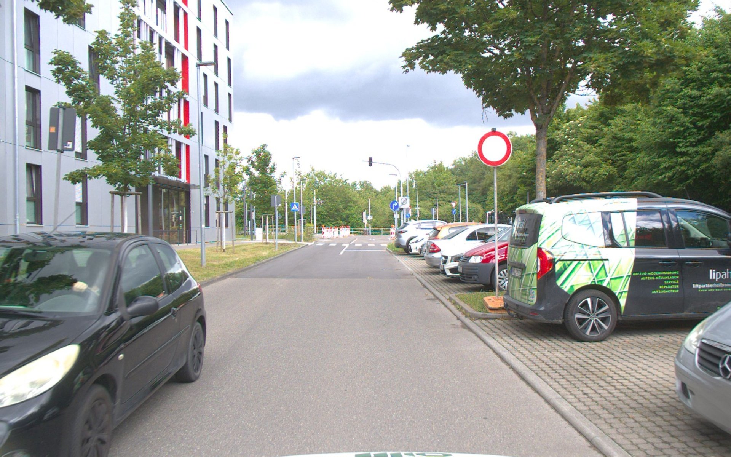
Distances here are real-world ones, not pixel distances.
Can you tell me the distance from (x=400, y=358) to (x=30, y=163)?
21135mm

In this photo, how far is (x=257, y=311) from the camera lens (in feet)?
36.3

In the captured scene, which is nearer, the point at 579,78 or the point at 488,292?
the point at 579,78

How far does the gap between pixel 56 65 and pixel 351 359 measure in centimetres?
1197

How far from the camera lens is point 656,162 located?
2018cm

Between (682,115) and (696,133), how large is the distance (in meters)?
1.02

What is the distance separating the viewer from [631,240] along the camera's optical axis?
925 cm

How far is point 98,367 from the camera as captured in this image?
12.4 feet

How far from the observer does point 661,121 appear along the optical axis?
19.5 m

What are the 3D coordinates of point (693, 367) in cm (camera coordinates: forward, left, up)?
(429, -225, -95)

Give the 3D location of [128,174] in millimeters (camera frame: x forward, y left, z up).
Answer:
(15798, 6237, 1228)

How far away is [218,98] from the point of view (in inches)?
1885

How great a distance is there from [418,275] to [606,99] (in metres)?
7.84

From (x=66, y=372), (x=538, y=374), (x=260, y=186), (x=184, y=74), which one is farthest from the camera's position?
(x=260, y=186)

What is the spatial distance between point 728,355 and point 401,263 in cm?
2119

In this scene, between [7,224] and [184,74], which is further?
[7,224]

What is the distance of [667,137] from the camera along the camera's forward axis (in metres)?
19.5

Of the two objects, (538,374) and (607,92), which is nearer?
(538,374)

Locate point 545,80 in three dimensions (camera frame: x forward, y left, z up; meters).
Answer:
(11.52, -3.26, 2.57)

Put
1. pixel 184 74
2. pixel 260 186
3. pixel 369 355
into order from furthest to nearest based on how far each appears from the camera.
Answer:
pixel 260 186
pixel 184 74
pixel 369 355

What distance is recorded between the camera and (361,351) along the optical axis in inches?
302

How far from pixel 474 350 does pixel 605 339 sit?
5.53 ft

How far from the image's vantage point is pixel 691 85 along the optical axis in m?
19.2
